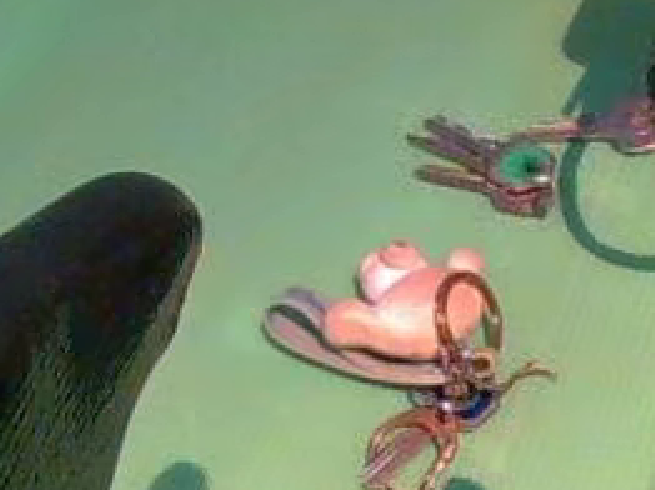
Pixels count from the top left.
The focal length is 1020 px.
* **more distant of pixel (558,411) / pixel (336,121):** Pixel (336,121).
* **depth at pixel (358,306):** 28.1 centimeters.
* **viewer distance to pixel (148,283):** 9.3 centimeters.
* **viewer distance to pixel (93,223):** 9.0 centimeters.
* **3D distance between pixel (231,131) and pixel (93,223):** 25.3 centimeters.
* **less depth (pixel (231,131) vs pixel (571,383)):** Pixel (571,383).
